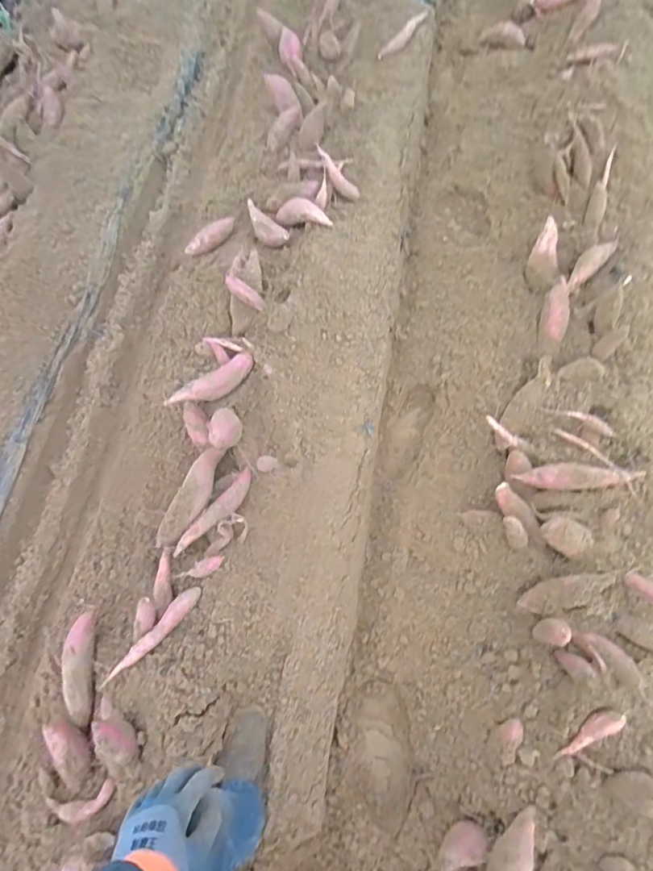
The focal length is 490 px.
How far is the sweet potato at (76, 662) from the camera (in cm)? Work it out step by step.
Endpoints: (85, 610), (82, 729)
Actual size ≈ 26.8 cm
Apparent size = √((85 - 82)² + (729 - 610)²) = 119 px
Depth = focal length × actual size / apparent size = 490 × 26.8 / 119 = 110.4 cm
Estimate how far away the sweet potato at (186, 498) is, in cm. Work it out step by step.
Endpoints: (218, 449), (162, 548)
Actual size ≈ 28.6 cm
Apparent size = √((218 - 162)² + (548 - 449)²) = 114 px
Depth = focal length × actual size / apparent size = 490 × 28.6 / 114 = 122.9 cm
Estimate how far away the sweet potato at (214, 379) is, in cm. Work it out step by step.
Endpoints: (166, 406), (251, 354)
Actual size ≈ 27.2 cm
Apparent size = √((251 - 166)² + (406 - 354)²) = 100 px
Depth = focal length × actual size / apparent size = 490 × 27.2 / 100 = 133.3 cm
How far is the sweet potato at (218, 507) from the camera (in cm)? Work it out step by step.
Endpoints: (252, 474), (173, 556)
Actual size ≈ 27.9 cm
Apparent size = √((252 - 173)² + (556 - 474)²) = 114 px
Depth = focal length × actual size / apparent size = 490 × 27.9 / 114 = 119.9 cm
